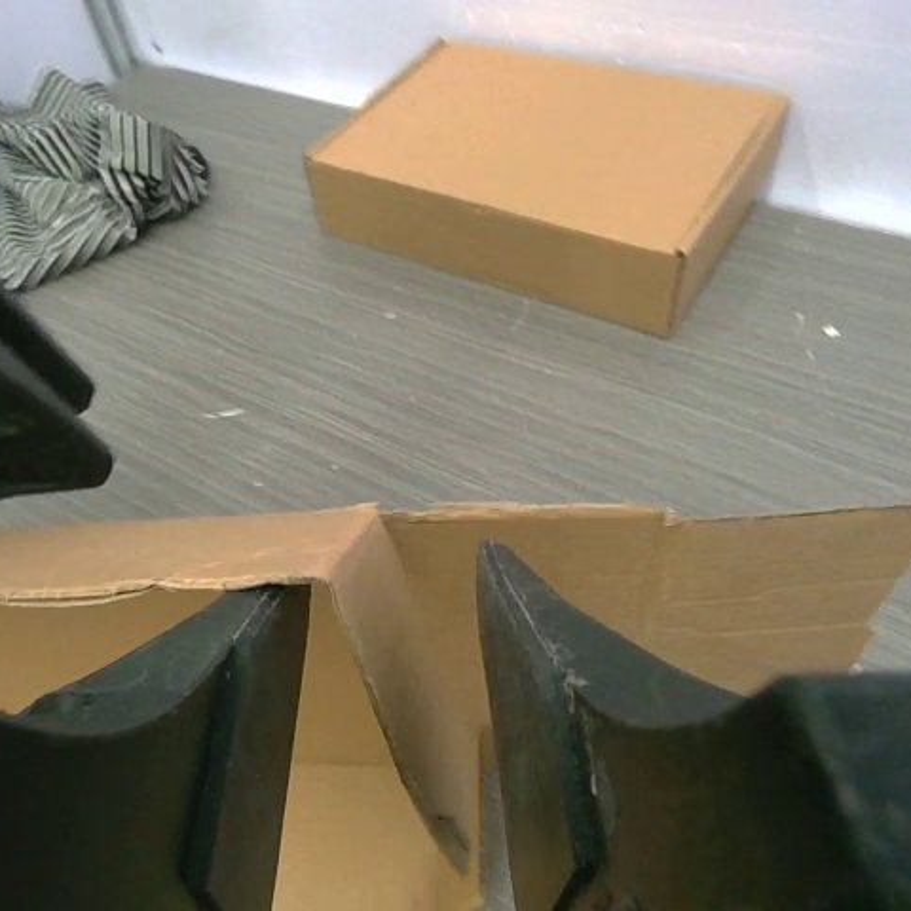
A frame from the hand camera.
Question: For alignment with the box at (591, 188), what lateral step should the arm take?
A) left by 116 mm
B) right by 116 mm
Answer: B)

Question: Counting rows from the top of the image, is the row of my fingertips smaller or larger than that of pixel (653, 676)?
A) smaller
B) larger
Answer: A)

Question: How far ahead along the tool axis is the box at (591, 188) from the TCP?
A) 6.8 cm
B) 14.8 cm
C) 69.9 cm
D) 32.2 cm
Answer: D)

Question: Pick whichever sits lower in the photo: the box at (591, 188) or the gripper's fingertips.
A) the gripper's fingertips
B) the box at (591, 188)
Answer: A)

